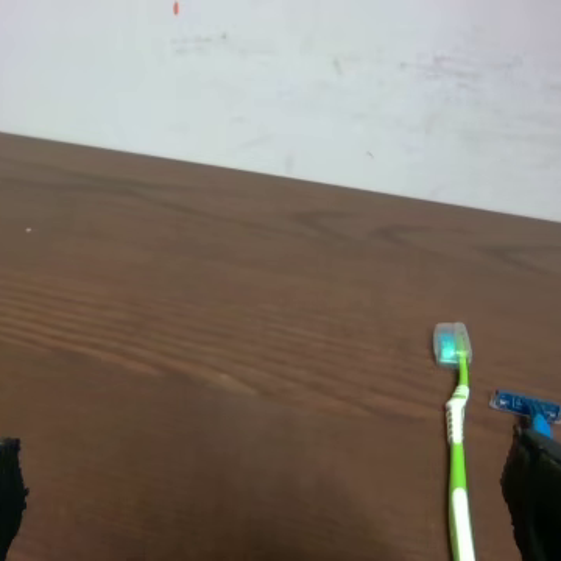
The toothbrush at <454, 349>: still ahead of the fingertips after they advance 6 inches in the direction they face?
yes

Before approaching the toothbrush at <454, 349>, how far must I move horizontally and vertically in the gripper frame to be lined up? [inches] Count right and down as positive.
[5.5, 5.0]

